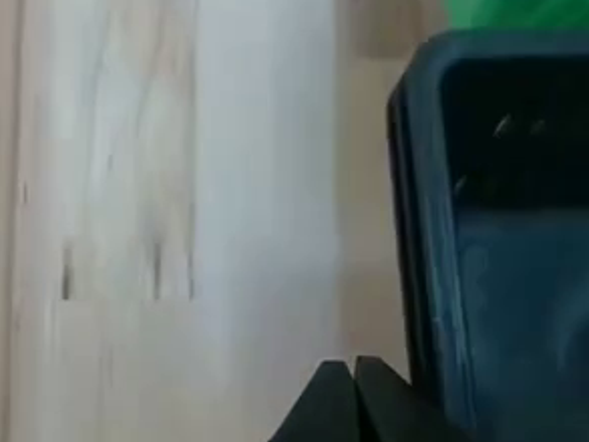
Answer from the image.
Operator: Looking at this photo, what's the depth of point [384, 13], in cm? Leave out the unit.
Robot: 22.0
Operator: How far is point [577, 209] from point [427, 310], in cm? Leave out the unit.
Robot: 8.3
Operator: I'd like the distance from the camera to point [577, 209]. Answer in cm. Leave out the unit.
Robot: 16.8
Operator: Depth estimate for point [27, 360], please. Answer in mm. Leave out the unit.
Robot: 184
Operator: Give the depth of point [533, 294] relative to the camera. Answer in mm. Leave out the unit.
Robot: 162
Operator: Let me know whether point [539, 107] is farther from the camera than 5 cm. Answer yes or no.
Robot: Yes
